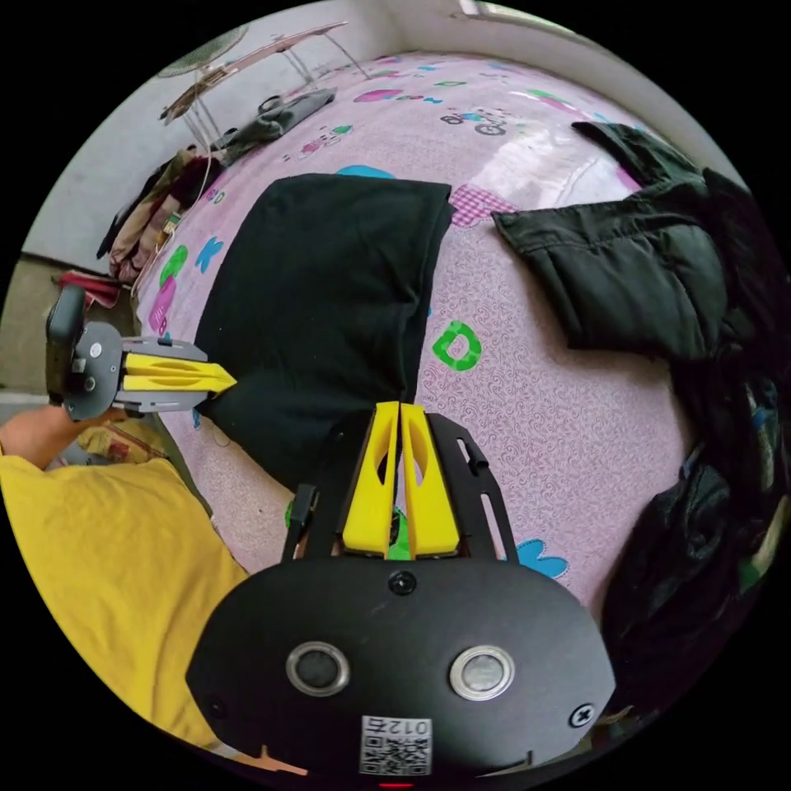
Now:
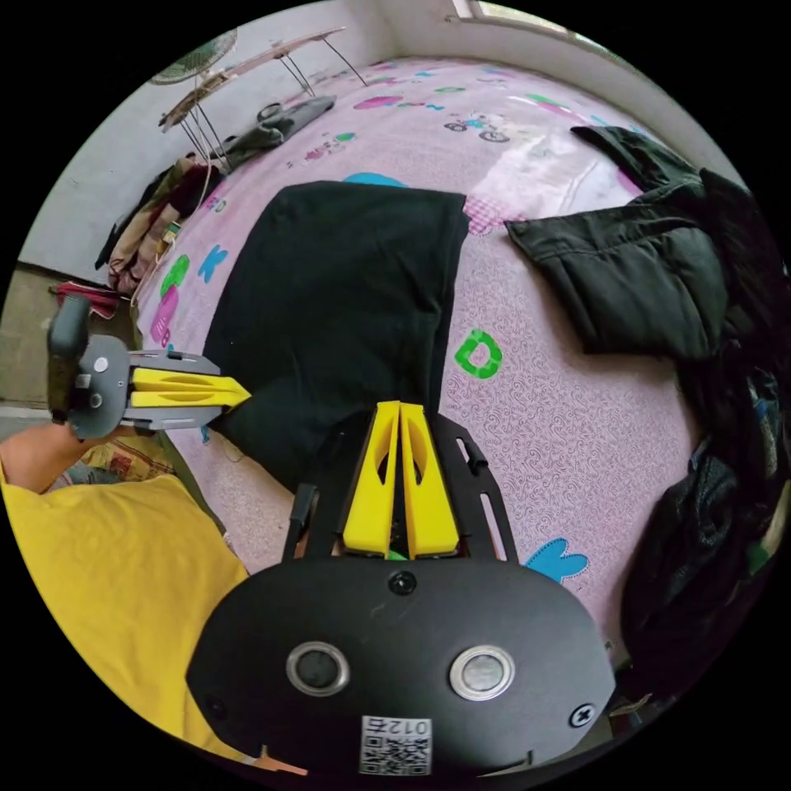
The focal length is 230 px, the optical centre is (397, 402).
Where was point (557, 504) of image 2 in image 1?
[534, 503]
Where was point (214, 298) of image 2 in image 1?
[208, 288]
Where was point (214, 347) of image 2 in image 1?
[205, 335]
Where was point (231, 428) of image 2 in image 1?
[217, 414]
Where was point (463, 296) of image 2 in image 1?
[444, 287]
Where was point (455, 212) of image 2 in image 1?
[438, 202]
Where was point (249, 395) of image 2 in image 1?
[234, 382]
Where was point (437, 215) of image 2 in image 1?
[419, 205]
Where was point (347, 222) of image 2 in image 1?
[333, 214]
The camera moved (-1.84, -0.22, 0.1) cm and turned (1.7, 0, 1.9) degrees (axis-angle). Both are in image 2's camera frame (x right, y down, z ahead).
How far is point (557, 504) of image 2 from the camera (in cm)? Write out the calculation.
Match in image 1: (534, 503)
Lens distortion: too large to triangulate
Depth by eye ≈ 14.4 cm
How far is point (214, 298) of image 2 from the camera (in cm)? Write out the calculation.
Match in image 1: (208, 288)
Lens distortion: too large to triangulate
Depth by eye ≈ 24.6 cm
